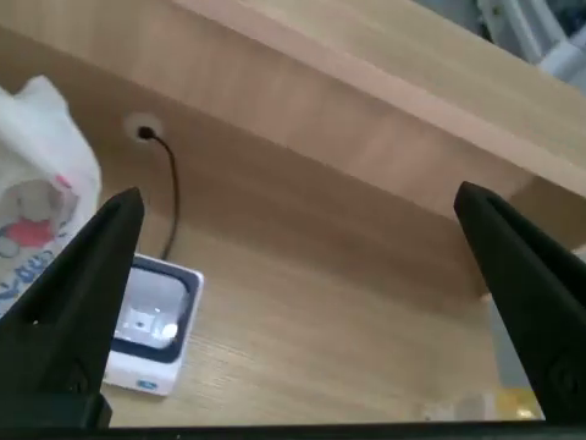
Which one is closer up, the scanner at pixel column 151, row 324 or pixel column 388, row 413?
Of the scanner at pixel column 151, row 324 and pixel column 388, row 413, the shallower in depth is the scanner at pixel column 151, row 324.
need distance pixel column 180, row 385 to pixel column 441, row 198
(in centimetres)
The real-world distance between pixel column 180, row 385 and pixel column 441, row 198 is approximately 50.3 cm.
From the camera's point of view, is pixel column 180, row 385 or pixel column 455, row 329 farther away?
Measured from the camera, the farther of pixel column 455, row 329 and pixel column 180, row 385 is pixel column 455, row 329.
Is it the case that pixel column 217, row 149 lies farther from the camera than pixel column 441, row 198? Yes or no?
no
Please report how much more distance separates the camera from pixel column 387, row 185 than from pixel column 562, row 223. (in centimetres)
The distance from the camera to pixel column 387, row 185 exceeds that to pixel column 562, row 223 by 13.3 cm.
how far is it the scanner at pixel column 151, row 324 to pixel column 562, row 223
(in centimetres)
The direct distance between the scanner at pixel column 151, row 324 and pixel column 562, row 223 works out to 52.6 cm.
